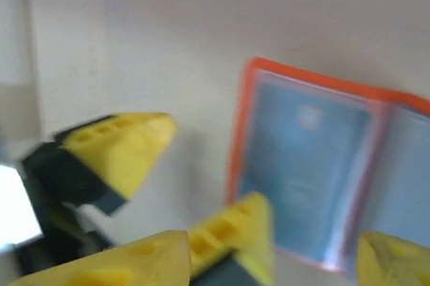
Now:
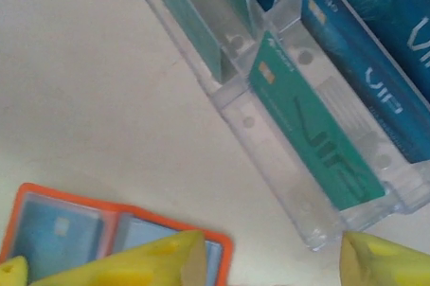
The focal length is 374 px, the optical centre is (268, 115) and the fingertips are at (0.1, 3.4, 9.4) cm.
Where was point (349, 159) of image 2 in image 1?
out of view
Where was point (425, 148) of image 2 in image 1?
out of view
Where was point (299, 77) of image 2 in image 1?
out of view
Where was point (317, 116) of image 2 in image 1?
out of view
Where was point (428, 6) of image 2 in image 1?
out of view
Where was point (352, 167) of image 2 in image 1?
out of view
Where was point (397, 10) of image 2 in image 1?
out of view
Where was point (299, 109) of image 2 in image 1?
out of view
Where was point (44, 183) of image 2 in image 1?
[283, 59]
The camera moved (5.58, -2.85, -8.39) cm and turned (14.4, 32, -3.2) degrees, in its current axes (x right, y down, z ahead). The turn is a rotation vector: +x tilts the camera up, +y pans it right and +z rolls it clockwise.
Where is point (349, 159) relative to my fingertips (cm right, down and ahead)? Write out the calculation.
Match in image 1: out of view, so can't triangulate
Depth ≈ 15.5 cm
Right of the camera = (x − centre x) × depth ÷ focal length = (349 − 268) × 15.5 ÷ 374 = 3.4 cm
Down from the camera = (y − centre y) × depth ÷ focal length = (159 − 115) × 15.5 ÷ 374 = 1.8 cm
From the fingertips = (right, down, depth) − fingertips = (3.4, 1.8, 15.5) − (0.1, 3.4, 9.4) = (3.3, -1.6, 6.1) cm
If I closed now, would that point be between the fingertips? no
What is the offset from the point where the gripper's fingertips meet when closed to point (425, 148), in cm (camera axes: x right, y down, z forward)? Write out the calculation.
Match in image 1: out of view, so can't triangulate
Depth ≈ 13.9 cm
Right of the camera = (x − centre x) × depth ÷ focal length = (425 − 268) × 13.9 ÷ 374 = 5.8 cm
Down from the camera = (y − centre y) × depth ÷ focal length = (148 − 115) × 13.9 ÷ 374 = 1.2 cm
From the fingertips = (right, down, depth) − fingertips = (5.8, 1.2, 13.9) − (0.1, 3.4, 9.4) = (5.7, -2.2, 4.5) cm
If I closed now, would that point be between the fingertips? no
